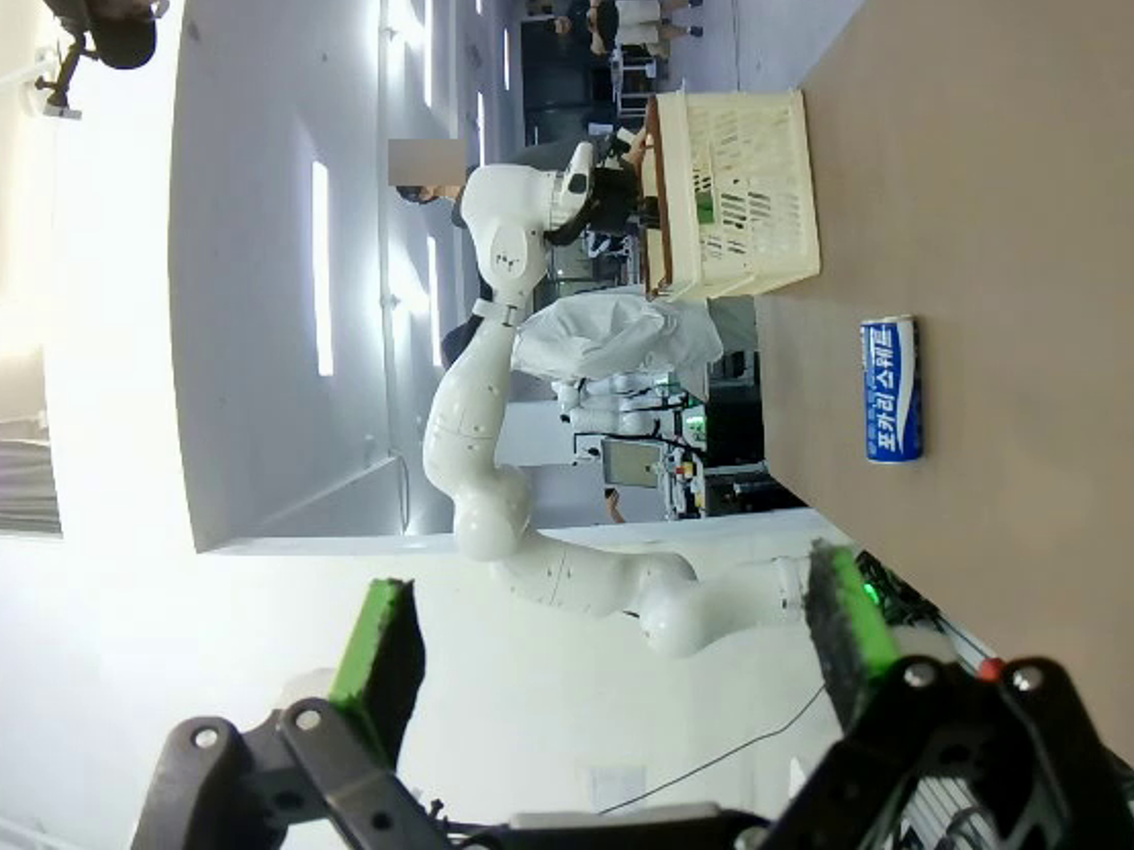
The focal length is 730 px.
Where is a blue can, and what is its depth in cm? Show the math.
Position in the image: (889, 387)
Edge pixels: (890, 320), (895, 463)
Size in pixels = √((895 - 890)² + (463 - 320)²) = 143 px
Actual size ≈ 13.1 cm
Distance = focal length × actual size / size in pixels = 730 × 13.1 / 143 = 66.9 cm
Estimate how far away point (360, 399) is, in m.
3.68
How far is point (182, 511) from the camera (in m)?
2.12
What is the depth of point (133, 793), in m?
2.13
